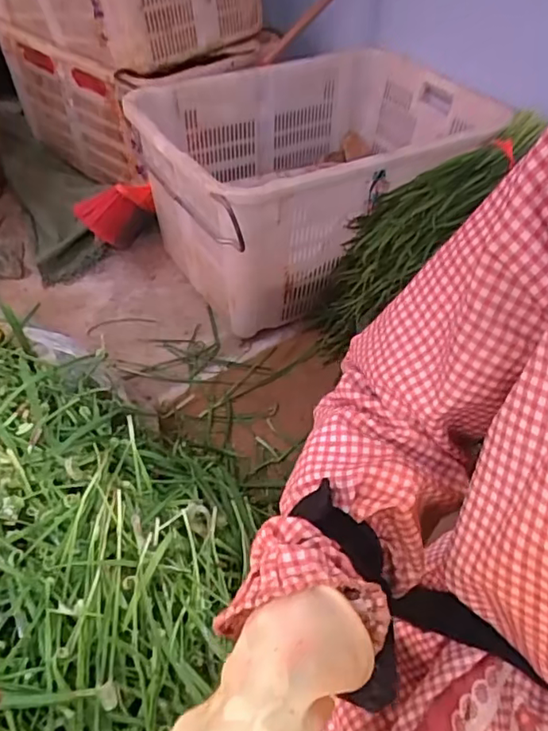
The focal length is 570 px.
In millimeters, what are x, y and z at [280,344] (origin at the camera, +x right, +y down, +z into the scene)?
(14, -45, 1223)

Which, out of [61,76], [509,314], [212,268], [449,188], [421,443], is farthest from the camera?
[61,76]

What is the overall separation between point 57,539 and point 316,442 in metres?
0.404

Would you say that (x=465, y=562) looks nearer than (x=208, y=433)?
Yes

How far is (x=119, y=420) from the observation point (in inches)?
34.75

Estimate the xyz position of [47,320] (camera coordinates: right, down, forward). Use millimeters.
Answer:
(-518, -103, 1312)

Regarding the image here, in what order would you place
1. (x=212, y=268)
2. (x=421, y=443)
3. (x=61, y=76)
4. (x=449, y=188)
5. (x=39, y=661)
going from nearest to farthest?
(x=421, y=443)
(x=39, y=661)
(x=449, y=188)
(x=212, y=268)
(x=61, y=76)

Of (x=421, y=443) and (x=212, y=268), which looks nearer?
(x=421, y=443)

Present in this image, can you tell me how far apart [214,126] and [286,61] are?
231mm

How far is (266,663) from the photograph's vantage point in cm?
22.0

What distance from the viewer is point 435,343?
12.40 inches

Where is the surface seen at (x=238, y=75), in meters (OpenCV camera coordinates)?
(-0.085, -0.698, 1.383)

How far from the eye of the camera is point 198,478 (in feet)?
2.494

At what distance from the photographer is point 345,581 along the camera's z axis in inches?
9.84

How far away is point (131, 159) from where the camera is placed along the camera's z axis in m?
1.590

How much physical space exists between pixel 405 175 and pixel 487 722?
95.8 centimetres

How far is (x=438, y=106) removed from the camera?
1370 millimetres

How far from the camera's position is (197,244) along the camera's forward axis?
118.6 cm

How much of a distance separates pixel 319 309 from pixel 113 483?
27.04 inches

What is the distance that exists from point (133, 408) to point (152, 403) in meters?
0.190

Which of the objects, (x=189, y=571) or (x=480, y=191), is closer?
(x=189, y=571)

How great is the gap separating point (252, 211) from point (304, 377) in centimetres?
34.7

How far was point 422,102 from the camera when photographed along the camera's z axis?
1.330 metres
